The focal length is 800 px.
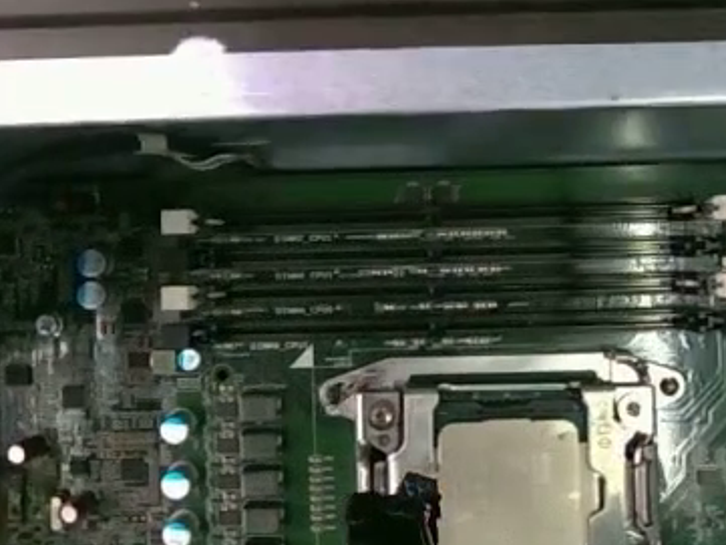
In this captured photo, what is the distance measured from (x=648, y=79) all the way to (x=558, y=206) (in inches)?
6.01

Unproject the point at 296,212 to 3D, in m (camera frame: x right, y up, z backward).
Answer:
(-0.019, 0.018, -0.228)

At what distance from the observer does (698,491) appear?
234 millimetres

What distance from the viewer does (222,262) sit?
22.7cm

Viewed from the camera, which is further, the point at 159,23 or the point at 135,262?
the point at 135,262

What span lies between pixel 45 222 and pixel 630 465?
0.591 feet

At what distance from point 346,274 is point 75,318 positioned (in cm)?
8.0

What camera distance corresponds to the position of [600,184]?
229 millimetres

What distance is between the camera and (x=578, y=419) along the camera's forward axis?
0.745ft

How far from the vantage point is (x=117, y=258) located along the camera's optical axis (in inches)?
9.01

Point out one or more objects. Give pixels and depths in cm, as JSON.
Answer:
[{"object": "cpu", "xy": [511, 485], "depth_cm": 22.5}, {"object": "case wall", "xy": [340, 87], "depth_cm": 7.9}]

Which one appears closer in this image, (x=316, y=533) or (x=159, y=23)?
(x=159, y=23)

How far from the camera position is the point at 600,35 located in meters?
0.08

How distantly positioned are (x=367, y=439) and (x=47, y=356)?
0.10m

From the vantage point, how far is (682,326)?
0.756 ft

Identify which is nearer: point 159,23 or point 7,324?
point 159,23

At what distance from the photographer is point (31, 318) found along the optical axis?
229mm

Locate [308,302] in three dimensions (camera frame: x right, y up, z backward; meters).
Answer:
(-0.016, -0.008, -0.229)
